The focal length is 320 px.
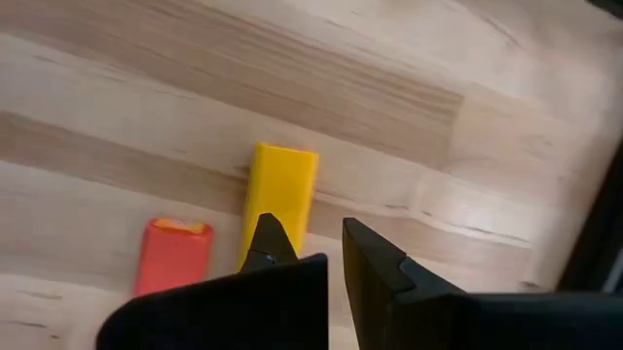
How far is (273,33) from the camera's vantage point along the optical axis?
0.434ft

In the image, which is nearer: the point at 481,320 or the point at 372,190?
the point at 481,320

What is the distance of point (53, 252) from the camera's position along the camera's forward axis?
130 millimetres

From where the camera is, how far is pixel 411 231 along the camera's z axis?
0.534 ft

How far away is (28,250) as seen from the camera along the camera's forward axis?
12.8 centimetres

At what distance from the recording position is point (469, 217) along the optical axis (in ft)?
0.55

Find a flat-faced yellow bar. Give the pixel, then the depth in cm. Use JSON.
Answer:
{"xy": [281, 194], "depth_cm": 13.3}

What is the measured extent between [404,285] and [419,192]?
0.332ft

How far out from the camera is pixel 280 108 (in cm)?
13.8

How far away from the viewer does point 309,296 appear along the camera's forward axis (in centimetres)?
6.2

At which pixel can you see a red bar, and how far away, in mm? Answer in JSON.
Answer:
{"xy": [173, 255], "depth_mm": 130}

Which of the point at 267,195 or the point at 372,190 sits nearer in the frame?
the point at 267,195

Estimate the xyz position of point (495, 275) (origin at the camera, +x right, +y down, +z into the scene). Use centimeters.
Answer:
(10.2, 5.7, 17.8)

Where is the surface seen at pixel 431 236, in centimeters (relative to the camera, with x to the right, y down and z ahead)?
(6.0, 3.3, 16.6)

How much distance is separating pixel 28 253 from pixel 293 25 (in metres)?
0.14

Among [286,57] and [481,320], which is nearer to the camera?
[481,320]

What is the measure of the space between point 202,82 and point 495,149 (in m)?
0.15

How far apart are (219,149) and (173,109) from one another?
24 millimetres

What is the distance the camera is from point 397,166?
0.15m
